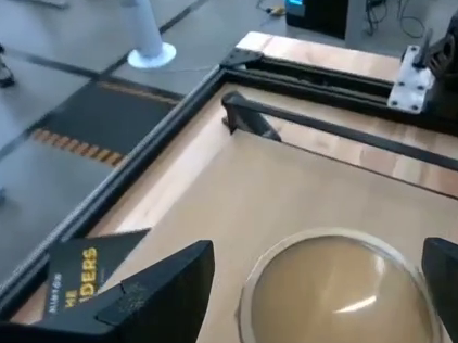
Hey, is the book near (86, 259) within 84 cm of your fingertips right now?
Yes.
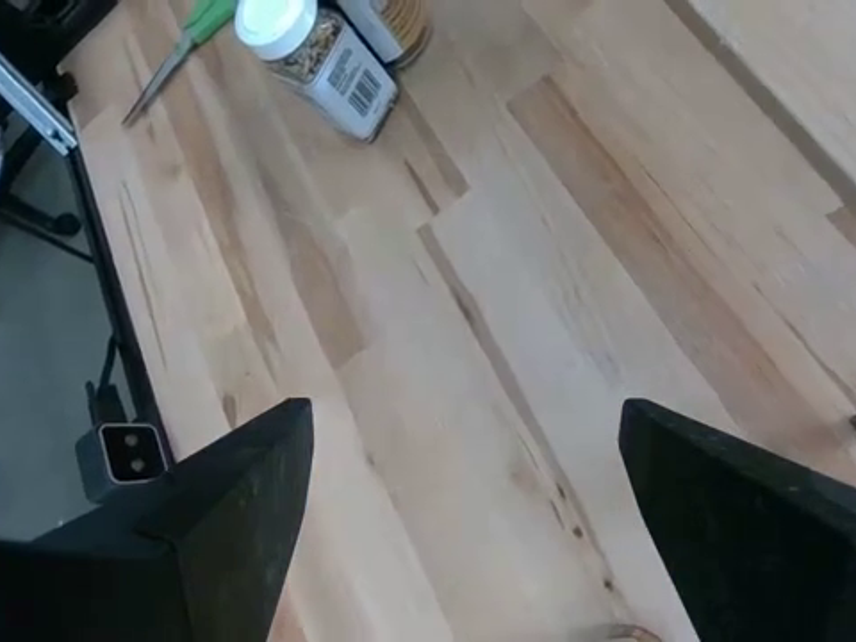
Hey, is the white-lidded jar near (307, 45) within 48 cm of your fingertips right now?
Yes.
